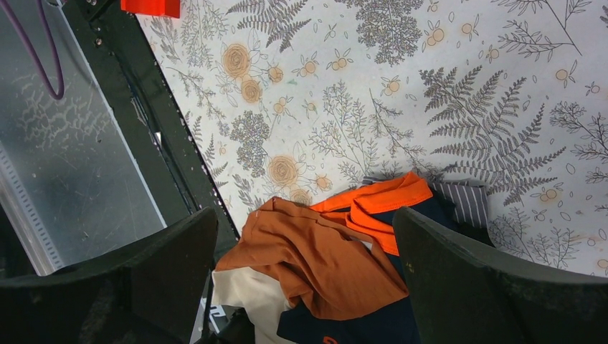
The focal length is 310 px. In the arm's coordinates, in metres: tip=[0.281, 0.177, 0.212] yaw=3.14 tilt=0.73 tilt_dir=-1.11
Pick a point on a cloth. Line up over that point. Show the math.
Cloth: at (336, 276)
Going straight down, the gripper lands at: (380, 150)
Error right in the image ≈ -0.035 m
Error up in the image ≈ -0.137 m
Image right, in the arm's axes = (cos(yaw), sin(yaw)) = (cos(3.14), sin(3.14)) = (-1.000, 0.002)
Image up, in the arm's axes = (-sin(yaw), cos(yaw)) = (-0.002, -1.000)
Move = error right · image right + error up · image up = -0.035 · (-1.000, 0.002) + (-0.137) · (-0.002, -1.000) = (0.035, 0.137) m
Goal = tip + move = (0.281, 0.177) + (0.035, 0.137) = (0.316, 0.314) m
Length of the move = √(0.035² + 0.137²) = 0.141 m
Lined up before moving (within 0.02 m)? 0.141 ≥ 0.02, so no
